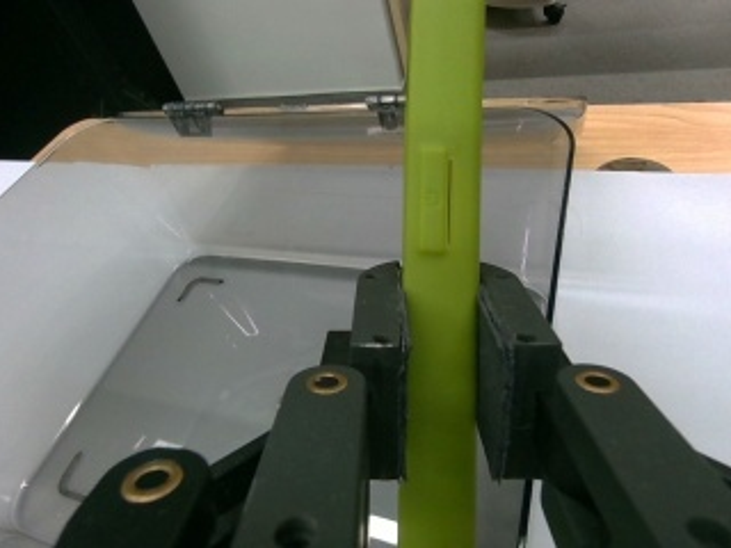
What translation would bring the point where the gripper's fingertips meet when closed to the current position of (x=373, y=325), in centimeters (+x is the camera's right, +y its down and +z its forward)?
(-1.4, 0.1, -4.0)

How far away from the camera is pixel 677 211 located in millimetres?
244

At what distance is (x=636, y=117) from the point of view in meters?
0.327

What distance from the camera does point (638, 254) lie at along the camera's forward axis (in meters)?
0.233

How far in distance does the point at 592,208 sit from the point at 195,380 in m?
0.225

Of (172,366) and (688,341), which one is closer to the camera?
(688,341)

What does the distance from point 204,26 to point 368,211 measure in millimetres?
1452

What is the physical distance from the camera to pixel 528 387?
0.221ft

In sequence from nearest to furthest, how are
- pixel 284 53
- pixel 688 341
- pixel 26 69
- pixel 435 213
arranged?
1. pixel 435 213
2. pixel 688 341
3. pixel 26 69
4. pixel 284 53

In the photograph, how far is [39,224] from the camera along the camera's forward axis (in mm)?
234

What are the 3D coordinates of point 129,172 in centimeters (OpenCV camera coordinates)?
(-12.3, -5.3, 26.5)

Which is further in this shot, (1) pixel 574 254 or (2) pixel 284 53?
(2) pixel 284 53

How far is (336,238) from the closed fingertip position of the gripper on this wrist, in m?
0.185

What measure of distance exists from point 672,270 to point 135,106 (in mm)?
1480

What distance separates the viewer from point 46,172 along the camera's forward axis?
0.236 meters

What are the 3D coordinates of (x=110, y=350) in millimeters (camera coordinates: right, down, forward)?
(-138, 42, 276)

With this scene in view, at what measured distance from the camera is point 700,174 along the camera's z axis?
10.04 inches

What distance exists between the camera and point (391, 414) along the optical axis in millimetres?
68

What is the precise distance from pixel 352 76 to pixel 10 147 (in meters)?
0.902

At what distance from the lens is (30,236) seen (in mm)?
231

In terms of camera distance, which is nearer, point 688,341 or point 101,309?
point 688,341

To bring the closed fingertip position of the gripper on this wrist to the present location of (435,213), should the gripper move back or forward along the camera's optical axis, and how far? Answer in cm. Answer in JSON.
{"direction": "back", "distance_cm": 3.3}

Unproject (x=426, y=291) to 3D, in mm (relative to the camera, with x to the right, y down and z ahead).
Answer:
(10, 3, 81)

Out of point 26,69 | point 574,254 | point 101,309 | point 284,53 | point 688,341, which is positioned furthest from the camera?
point 284,53

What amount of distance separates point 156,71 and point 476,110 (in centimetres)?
152.0

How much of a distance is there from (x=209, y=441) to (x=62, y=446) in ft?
0.257

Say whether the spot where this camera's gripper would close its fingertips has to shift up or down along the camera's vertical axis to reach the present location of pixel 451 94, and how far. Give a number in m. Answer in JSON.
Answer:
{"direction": "up", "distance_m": 0.035}
